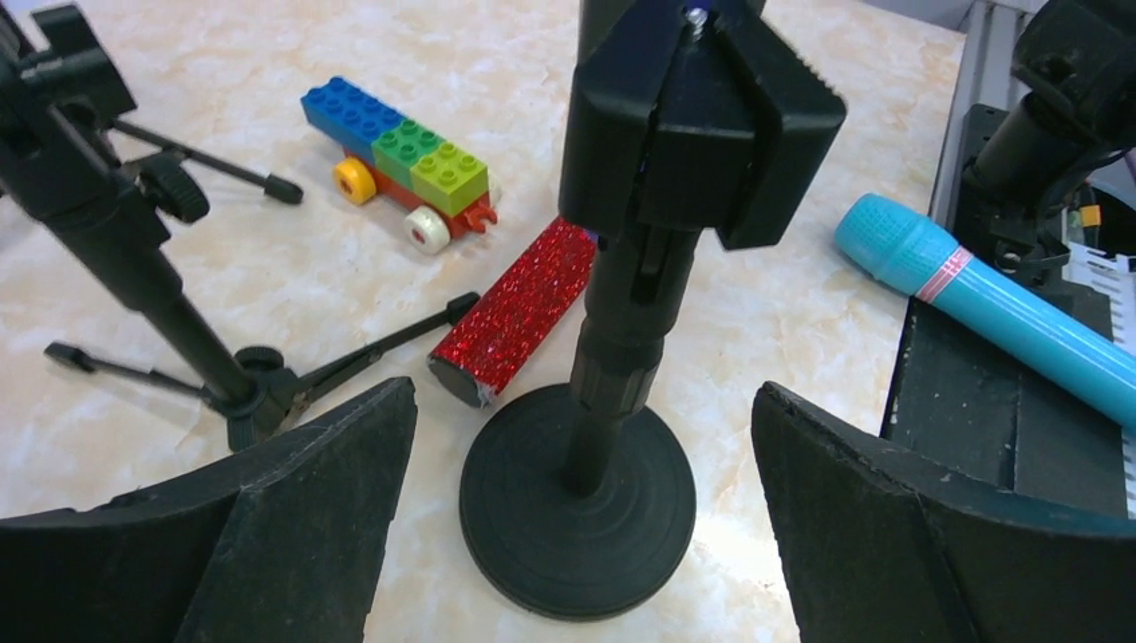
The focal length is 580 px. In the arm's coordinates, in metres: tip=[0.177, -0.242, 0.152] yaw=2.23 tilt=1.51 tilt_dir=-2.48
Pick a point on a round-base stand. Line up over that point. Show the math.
Round-base stand: pixel (578, 555)
Going straight down, the gripper lands at: (577, 396)
Gap right in the picture ≈ 0.006 m
Gap up in the picture ≈ -0.006 m
Picture right, in the arm's axes = (cos(yaw), sin(yaw)) = (cos(2.23), sin(2.23)) = (-0.612, 0.790)
Picture up, in the arm's axes = (-sin(yaw), cos(yaw)) = (-0.790, -0.612)
Move = gap right · picture right + gap up · picture up = 0.006 · (-0.612, 0.790) + (-0.006) · (-0.790, -0.612) = (0.001, 0.008) m
Goal = tip + move = (0.177, -0.242) + (0.001, 0.008) = (0.178, -0.234) m
Distance to move = √(0.001² + 0.008²) = 0.008 m
Lined up before the move (within 0.02 m)? 0.008 < 0.02, so yes
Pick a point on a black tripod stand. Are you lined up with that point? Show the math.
Black tripod stand: pixel (64, 94)
Going straight down, the gripper lands at: (577, 396)
Gap right in the picture ≈ -0.123 m
Gap up in the picture ≈ 0.049 m
Picture right, in the arm's axes = (cos(yaw), sin(yaw)) = (cos(2.23), sin(2.23)) = (-0.612, 0.790)
Picture up, in the arm's axes = (-sin(yaw), cos(yaw)) = (-0.790, -0.612)
Move = gap right · picture right + gap up · picture up = -0.123 · (-0.612, 0.790) + 0.049 · (-0.790, -0.612) = (0.037, -0.127) m
Goal = tip + move = (0.177, -0.242) + (0.037, -0.127) = (0.214, -0.369) m
Distance to move = √(0.037² + (-0.127)²) = 0.132 m
Lined up (within 0.02 m)? 0.132 ≥ 0.02, so no
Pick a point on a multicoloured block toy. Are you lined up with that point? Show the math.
Multicoloured block toy: pixel (403, 164)
Going straight down, the gripper lands at: (577, 396)
Gap right in the picture ≈ -0.096 m
Gap up in the picture ≈ 0.195 m
Picture right, in the arm's axes = (cos(yaw), sin(yaw)) = (cos(2.23), sin(2.23)) = (-0.612, 0.790)
Picture up, in the arm's axes = (-sin(yaw), cos(yaw)) = (-0.790, -0.612)
Move = gap right · picture right + gap up · picture up = -0.096 · (-0.612, 0.790) + 0.195 · (-0.790, -0.612) = (-0.095, -0.195) m
Goal = tip + move = (0.177, -0.242) + (-0.095, -0.195) = (0.082, -0.437) m
Distance to move = √((-0.095)² + (-0.195)²) = 0.217 m
Lined up (within 0.02 m)? 0.217 ≥ 0.02, so no
